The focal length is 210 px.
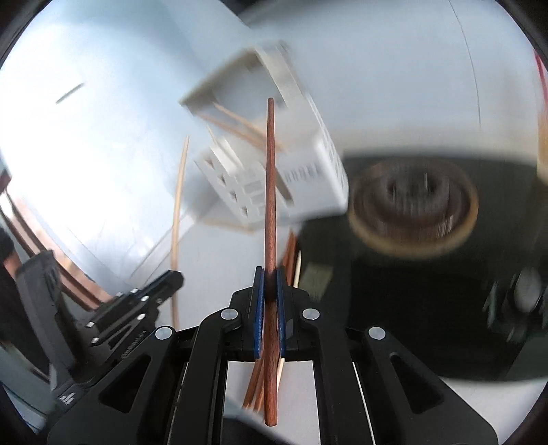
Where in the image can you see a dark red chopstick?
(270, 192)

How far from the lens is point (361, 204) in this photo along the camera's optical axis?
11.68 inches

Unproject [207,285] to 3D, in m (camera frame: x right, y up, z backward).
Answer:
(-0.116, -0.108, -0.344)

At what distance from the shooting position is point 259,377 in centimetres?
19.1

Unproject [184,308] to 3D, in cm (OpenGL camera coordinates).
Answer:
(-15.8, -14.9, -32.6)

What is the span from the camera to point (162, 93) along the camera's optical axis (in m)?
0.44

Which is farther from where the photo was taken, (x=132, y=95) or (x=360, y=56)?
(x=132, y=95)

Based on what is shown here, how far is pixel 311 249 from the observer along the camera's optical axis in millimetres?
290

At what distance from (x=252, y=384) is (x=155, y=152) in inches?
21.16

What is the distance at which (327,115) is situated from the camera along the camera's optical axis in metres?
0.45

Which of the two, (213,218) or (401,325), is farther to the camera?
(213,218)

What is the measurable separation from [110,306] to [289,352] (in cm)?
20.5

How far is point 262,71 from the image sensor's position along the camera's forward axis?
434 mm

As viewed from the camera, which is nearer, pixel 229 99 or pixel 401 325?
pixel 401 325

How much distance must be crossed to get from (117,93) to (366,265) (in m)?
0.64

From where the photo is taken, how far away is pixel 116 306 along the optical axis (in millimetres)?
159

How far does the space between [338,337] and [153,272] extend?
53.2cm

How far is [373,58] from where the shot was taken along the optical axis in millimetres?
285
